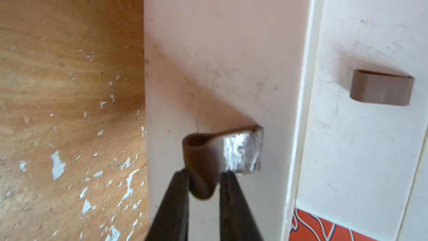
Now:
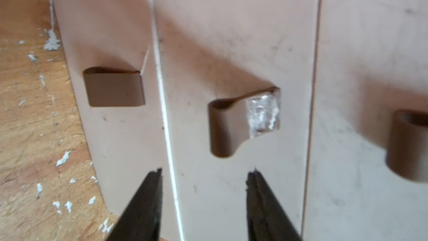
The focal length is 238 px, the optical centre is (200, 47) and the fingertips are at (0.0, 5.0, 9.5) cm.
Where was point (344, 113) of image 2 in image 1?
[331, 72]
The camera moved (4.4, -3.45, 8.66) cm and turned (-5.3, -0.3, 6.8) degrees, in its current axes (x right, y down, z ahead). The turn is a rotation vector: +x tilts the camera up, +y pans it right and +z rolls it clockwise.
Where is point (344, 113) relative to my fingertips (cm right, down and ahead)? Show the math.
In image 1: (331, 72)
Lens distortion: small
With the camera's turn undone = (331, 72) rotated by (5.3, 0.3, -6.8) degrees = (333, 34)
Disparity in y = 34 − 113 = -79 px
Pixels from centre = 34 − 47 = -13 px
Depth = (focal length × move down − pixels from centre × move ahead) ÷ disparity = (238 × (-3.45) − (-13) × 8.66) ÷ (-79) = (-821.1 − (-112.58)) ÷ (-79) = -708.52 ÷ (-79) = 9.0 cm
Right of the camera ≈ 5.4 cm
Down from the camera ≈ 2.3 cm
Offset = (right, down, depth) − fingertips = (5.4, 2.3, 9.0) − (0.0, 5.0, 9.5) = (5.4, -2.7, -0.5) cm
Would the fingertips close on that exact spot? no
